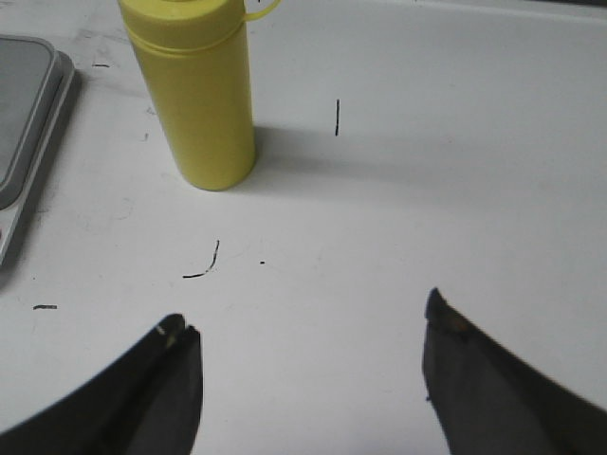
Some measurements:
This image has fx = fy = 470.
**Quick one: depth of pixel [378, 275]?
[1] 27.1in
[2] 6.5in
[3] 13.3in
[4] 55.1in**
[3]

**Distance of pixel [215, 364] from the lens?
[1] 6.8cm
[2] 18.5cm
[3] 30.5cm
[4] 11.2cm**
[3]

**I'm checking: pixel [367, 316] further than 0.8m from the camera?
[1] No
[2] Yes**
[1]

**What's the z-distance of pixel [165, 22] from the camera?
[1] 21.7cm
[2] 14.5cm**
[1]

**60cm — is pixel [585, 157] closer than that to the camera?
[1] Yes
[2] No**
[1]

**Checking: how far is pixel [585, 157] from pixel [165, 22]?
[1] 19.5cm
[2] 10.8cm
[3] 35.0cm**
[3]

